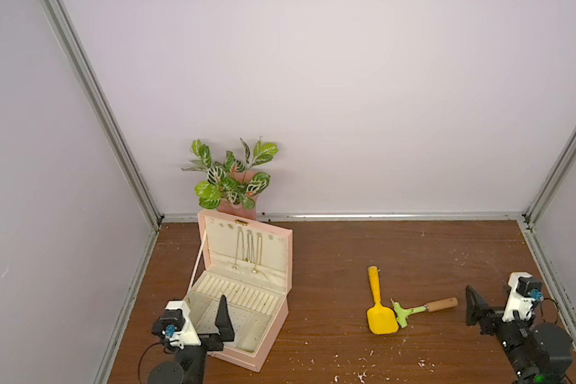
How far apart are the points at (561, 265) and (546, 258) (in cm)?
4.8
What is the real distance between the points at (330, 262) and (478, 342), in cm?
43.6
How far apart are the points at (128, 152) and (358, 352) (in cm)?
80.7
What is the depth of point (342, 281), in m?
1.092
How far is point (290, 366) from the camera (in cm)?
93.9
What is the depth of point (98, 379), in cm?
96.6
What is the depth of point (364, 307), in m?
1.026
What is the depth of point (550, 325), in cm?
64.6
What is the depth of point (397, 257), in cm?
114.1
